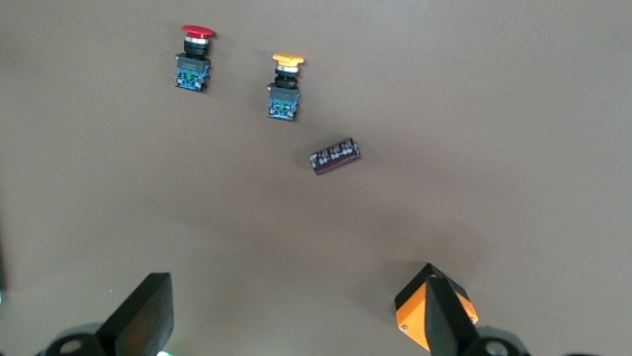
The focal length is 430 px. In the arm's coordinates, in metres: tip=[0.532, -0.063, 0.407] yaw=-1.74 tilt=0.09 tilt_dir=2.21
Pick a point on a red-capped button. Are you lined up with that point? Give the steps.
Red-capped button: pixel (196, 32)
Spot straight below the gripper: (339, 119)
Error right in the picture ≈ -0.172 m
Error up in the picture ≈ 0.113 m
Picture right, in the arm's axes = (cos(yaw), sin(yaw)) = (cos(-1.74), sin(-1.74)) = (-0.168, -0.986)
Picture up, in the arm's axes = (-sin(yaw), cos(yaw)) = (0.986, -0.168)
Move = error right × picture right + error up × picture up = -0.172 × (-0.168, -0.986) + 0.113 × (0.986, -0.168) = (0.140, 0.151) m
New position = tip + move = (0.532, -0.063) + (0.140, 0.151) = (0.672, 0.088) m
Distance to move = √(0.140² + 0.151²) = 0.206 m
Lined up (within 0.02 m)? 0.206 ≥ 0.02, so no
